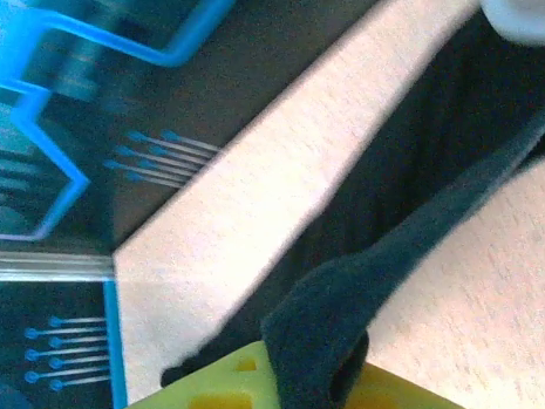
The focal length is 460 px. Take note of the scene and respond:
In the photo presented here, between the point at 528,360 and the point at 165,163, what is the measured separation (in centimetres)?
51.3

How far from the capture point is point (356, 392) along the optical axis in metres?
0.071

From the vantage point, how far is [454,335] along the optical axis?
1.243ft

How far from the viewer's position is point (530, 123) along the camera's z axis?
0.336 metres

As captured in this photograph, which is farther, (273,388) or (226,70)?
(226,70)

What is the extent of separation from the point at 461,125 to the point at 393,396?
36.0cm

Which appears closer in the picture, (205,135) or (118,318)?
(205,135)

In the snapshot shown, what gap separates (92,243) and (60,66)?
46.2 cm

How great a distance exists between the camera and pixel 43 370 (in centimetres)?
80.5

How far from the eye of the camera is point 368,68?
48.0 centimetres

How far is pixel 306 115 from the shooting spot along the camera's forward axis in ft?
1.783

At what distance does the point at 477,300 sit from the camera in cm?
36.8

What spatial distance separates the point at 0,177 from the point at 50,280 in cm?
31.8

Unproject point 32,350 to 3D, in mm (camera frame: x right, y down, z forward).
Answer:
(-418, 255, 806)

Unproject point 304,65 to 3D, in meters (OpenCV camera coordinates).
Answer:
(0.038, -0.165, 0.540)

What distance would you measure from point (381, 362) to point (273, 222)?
0.212 metres

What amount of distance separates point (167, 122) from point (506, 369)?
18.11 inches

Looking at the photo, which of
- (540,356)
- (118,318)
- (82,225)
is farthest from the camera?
(118,318)

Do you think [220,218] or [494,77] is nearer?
[494,77]

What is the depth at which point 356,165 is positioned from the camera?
1.558 ft

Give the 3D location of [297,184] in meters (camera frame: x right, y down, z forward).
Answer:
(0.029, -0.024, 0.542)

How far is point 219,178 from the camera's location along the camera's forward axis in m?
0.664

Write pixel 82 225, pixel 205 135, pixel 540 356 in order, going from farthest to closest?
pixel 82 225
pixel 205 135
pixel 540 356
